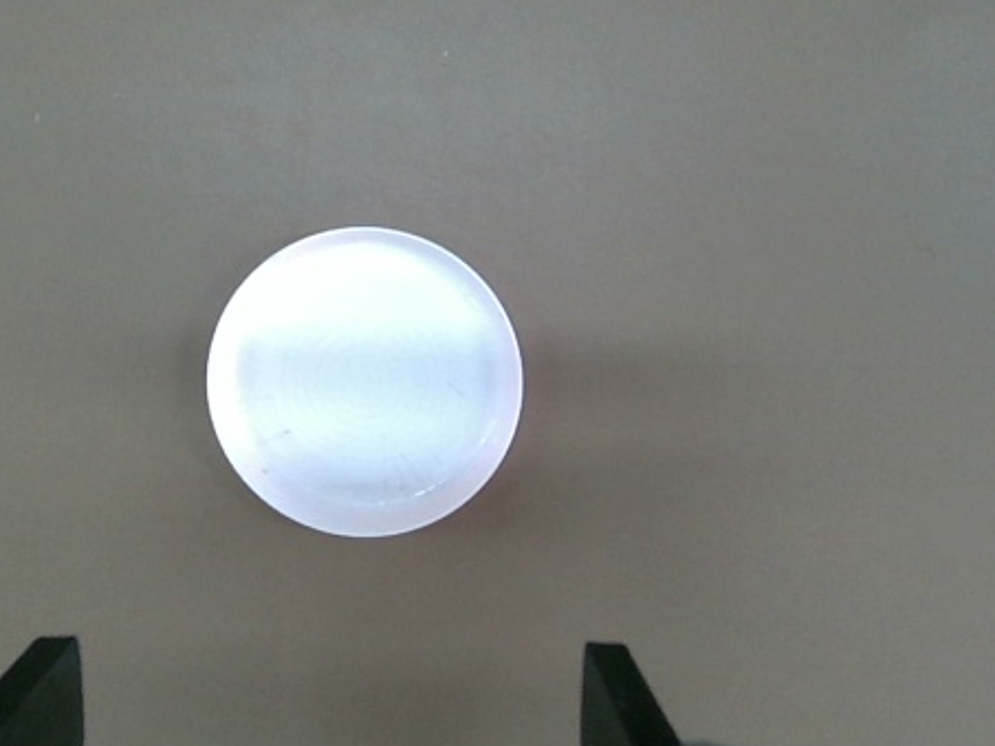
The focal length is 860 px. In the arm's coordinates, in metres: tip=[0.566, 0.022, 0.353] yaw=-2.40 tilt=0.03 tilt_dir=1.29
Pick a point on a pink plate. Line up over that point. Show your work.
Pink plate: pixel (366, 379)
Going straight down, the gripper lands at: (387, 375)
Offset right in the image ~ -0.012 m
Offset up in the image ~ -0.003 m
Image right, in the arm's axes = (cos(yaw), sin(yaw)) = (cos(-2.40), sin(-2.40)) = (-0.737, -0.675)
Image up, in the arm's axes = (-sin(yaw), cos(yaw)) = (0.675, -0.737)
Move = offset right * image right + offset up * image up = -0.012 * (-0.737, -0.675) + (-0.003) * (0.675, -0.737) = (0.007, 0.010) m
New position = tip + move = (0.566, 0.022) + (0.007, 0.010) = (0.573, 0.032) m
Distance to move = sqrt(0.007**2 + 0.010**2) = 0.012 m
Lined up before the move (within 0.02 m)? 0.012 < 0.02, so yes
